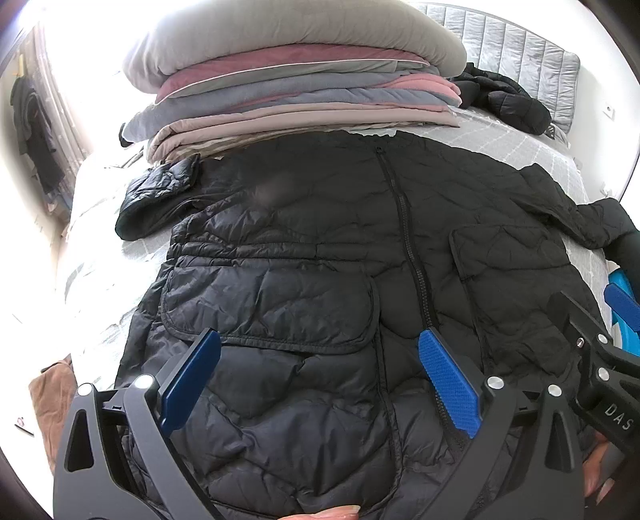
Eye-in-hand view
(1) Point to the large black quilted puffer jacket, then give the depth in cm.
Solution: 320,248, 26.5 cm
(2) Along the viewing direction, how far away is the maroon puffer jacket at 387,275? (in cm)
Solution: I don't see any maroon puffer jacket in this image.
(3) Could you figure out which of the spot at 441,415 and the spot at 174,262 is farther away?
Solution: The spot at 174,262.
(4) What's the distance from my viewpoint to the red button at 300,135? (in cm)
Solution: I can't find the red button in this picture.
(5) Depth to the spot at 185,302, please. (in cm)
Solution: About 21.2 cm.
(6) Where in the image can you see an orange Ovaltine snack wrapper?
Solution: There isn't an orange Ovaltine snack wrapper in this view.
